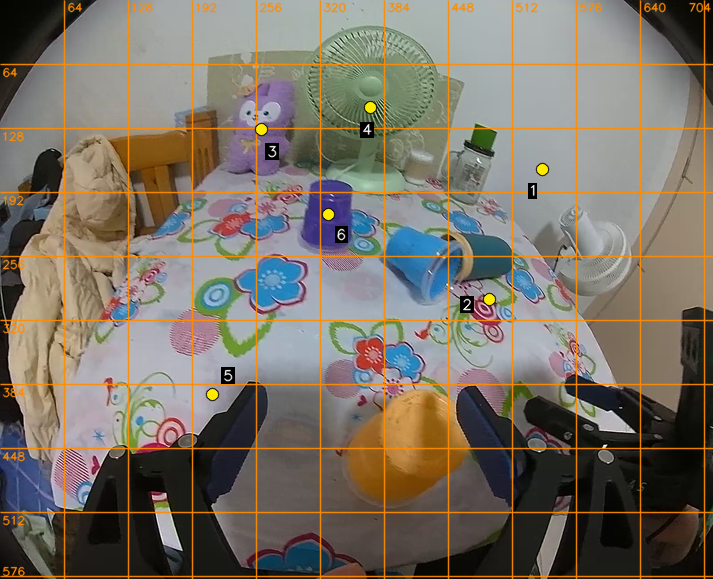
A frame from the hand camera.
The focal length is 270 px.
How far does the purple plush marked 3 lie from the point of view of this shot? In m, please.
0.439

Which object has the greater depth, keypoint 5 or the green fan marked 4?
green fan marked 4

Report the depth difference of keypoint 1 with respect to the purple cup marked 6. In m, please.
0.297

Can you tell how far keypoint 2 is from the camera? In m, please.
0.338

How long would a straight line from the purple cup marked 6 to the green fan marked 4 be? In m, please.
0.215

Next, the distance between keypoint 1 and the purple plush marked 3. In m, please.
0.775

